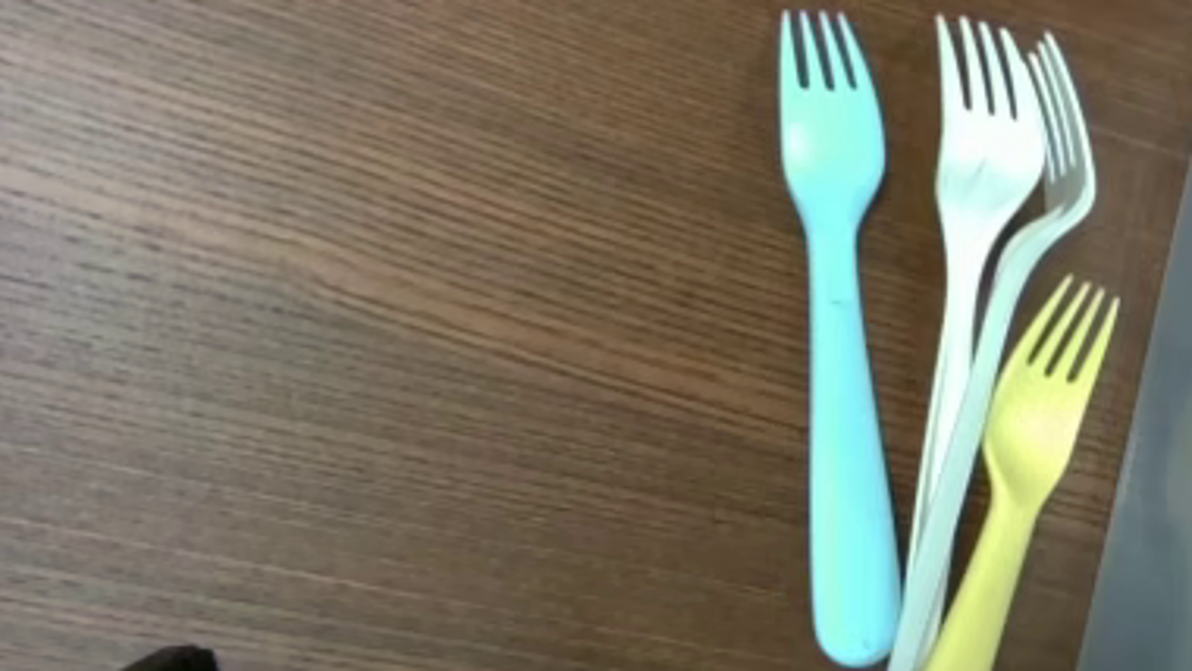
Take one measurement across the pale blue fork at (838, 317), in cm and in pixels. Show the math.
Actual size ~ 15.7 cm
Edges: (828, 18), (851, 667)
Apparent size = sqrt((851 - 828)**2 + (667 - 18)**2) = 649 px
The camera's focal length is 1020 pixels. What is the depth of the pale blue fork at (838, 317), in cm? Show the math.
Distance from the camera = focal length * actual size / apparent size = 1020 * 15.7 / 649 = 24.7 cm
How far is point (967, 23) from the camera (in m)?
0.261
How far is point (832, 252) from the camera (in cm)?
24.6
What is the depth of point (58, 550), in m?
0.209
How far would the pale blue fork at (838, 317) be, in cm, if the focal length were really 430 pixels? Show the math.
Distance from the camera = focal length * actual size / apparent size = 430 * 15.7 / 649 = 10.4 cm
